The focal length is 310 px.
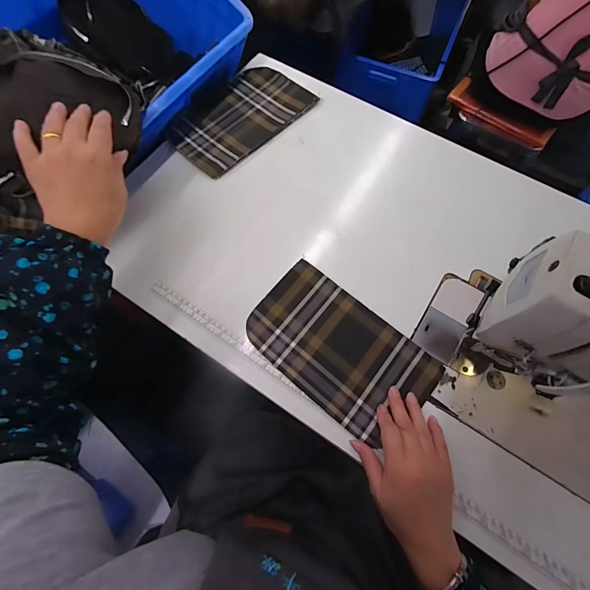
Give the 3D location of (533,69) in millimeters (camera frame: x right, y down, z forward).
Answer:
(599, -565, 784)

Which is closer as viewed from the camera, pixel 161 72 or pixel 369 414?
pixel 369 414

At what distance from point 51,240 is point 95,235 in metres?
0.037

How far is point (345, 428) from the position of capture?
38.9 centimetres

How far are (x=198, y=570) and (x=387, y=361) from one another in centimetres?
29.4

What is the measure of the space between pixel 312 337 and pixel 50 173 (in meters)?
0.340

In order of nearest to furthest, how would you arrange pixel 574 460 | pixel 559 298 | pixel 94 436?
pixel 559 298
pixel 574 460
pixel 94 436

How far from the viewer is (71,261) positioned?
29.7 cm

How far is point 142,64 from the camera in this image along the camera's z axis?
60.8 centimetres

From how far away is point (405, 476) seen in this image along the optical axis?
33.0cm

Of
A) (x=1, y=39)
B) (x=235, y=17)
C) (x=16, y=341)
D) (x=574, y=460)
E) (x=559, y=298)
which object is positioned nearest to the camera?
(x=559, y=298)

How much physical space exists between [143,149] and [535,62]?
0.946 metres

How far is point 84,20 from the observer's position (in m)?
0.578

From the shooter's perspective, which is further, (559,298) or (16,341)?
(16,341)

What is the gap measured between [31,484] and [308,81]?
2.246ft

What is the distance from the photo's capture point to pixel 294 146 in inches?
21.55

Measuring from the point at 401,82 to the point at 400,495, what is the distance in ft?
3.754

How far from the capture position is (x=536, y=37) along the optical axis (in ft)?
2.435

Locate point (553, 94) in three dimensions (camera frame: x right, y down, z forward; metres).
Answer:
(0.663, -0.515, 0.801)

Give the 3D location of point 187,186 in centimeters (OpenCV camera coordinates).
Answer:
(-17.7, -17.9, 51.7)

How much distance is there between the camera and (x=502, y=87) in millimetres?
846

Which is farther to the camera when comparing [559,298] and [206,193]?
[206,193]

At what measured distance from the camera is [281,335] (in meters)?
0.431
